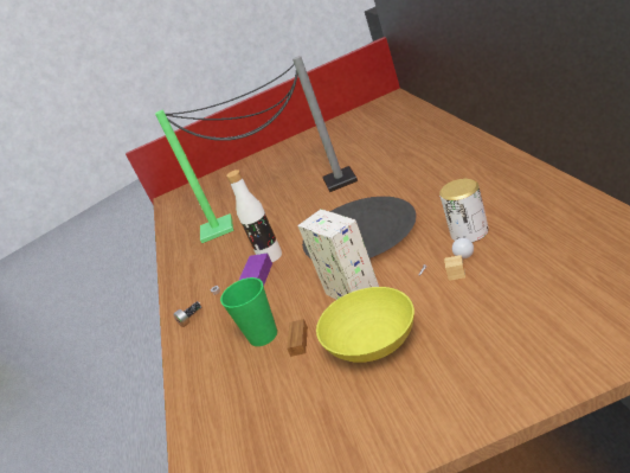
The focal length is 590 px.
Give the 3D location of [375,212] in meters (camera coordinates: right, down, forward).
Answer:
(0.143, -0.056, 1.404)

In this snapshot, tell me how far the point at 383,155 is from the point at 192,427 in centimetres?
94.8

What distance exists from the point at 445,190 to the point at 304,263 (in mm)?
353

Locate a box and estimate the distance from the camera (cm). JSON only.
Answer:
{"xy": [338, 254], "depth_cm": 106.1}

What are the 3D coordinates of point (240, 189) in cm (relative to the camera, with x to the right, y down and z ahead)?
(-16.5, -10.5, 129.9)

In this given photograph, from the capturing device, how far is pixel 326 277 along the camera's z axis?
3.795ft

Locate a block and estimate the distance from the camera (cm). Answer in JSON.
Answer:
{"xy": [455, 267], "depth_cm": 110.0}

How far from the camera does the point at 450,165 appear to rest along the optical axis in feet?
4.877

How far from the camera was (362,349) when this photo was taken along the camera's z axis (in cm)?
103.1

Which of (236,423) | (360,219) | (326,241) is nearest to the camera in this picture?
(236,423)

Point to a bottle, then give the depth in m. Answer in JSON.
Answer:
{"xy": [254, 218], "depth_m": 1.322}

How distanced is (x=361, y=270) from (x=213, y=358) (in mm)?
340

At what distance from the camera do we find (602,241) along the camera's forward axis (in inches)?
42.27

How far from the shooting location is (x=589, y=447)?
1435mm

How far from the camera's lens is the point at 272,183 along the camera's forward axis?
5.782ft

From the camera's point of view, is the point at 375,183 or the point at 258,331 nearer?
the point at 258,331

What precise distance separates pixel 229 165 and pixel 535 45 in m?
1.105

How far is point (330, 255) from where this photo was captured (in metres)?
1.082

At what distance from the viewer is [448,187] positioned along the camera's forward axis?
1.178 metres

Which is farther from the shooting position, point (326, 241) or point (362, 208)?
point (362, 208)
